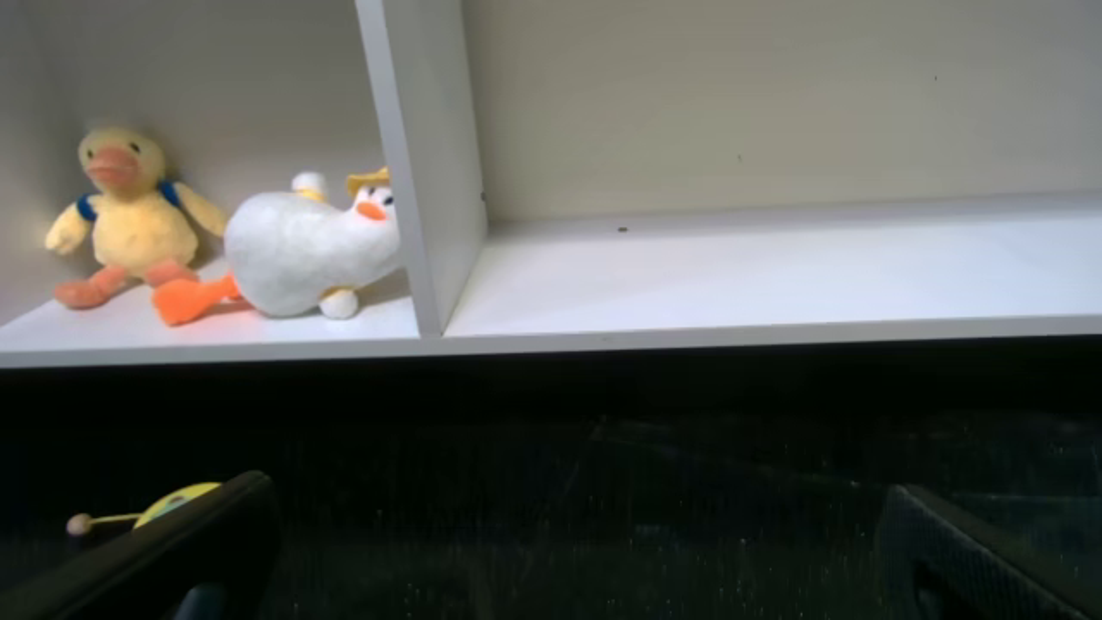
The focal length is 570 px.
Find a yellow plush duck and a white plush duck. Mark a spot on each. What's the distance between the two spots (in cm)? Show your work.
Yellow plush duck: pixel (131, 216), depth: about 40.7 cm
White plush duck: pixel (312, 250), depth: about 33.0 cm
Gap in the image plane: about 16.8 cm
Depth gap = 40.7 - 33.0 = 7.7 cm
Distance = sqrt(gap in the image plane^2 + depth gap^2) = sqrt(16.8^2 + 7.7^2) = 18.5 cm
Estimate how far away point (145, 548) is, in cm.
7.5
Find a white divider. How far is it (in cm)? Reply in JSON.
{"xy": [415, 45], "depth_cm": 29.3}
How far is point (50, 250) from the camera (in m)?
0.41
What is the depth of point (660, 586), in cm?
27.1
